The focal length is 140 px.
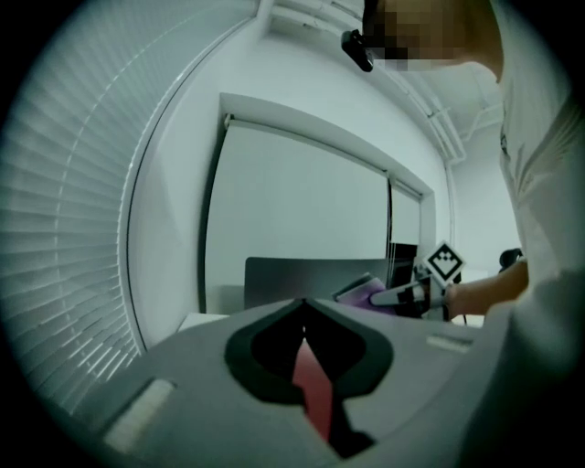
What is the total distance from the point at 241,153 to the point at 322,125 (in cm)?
50.9

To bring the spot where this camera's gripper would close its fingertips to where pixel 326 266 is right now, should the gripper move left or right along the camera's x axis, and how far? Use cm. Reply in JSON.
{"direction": "right", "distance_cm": 12.0}

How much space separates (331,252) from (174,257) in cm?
79.3

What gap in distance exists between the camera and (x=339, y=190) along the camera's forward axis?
87.4 cm

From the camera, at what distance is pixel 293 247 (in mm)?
752

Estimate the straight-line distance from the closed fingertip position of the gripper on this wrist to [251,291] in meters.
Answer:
0.448

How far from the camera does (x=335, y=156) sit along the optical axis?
87.6 centimetres

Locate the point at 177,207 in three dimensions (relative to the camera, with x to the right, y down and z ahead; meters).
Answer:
(-0.429, -0.088, 0.396)

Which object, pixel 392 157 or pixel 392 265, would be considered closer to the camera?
pixel 392 157

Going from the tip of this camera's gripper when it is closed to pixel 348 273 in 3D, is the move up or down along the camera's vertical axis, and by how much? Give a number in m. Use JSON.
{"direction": "down", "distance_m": 0.154}

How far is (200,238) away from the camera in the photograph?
66.6cm

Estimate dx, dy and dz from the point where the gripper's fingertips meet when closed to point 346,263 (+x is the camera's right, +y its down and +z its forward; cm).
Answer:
(22.7, 10.1, 52.3)

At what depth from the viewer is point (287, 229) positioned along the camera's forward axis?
739mm

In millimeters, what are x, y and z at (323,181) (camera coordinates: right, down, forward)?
(158, -317, 828)

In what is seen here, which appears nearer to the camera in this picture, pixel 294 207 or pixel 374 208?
pixel 294 207

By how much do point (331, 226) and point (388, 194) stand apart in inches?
29.13

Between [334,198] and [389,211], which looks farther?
[389,211]

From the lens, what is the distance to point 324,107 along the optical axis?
2.235ft

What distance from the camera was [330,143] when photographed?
2.847 feet

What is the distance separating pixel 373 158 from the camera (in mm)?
959

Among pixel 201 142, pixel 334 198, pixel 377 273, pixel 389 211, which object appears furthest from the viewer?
pixel 389 211

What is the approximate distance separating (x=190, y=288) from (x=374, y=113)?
5.818ft

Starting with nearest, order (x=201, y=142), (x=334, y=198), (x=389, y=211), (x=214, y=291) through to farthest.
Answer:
(x=201, y=142)
(x=214, y=291)
(x=334, y=198)
(x=389, y=211)

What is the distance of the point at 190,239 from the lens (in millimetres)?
536

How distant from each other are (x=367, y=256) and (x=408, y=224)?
31.69 inches

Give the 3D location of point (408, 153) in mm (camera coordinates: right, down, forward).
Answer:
(1086, -778, 1031)

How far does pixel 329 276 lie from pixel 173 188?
69.5 centimetres
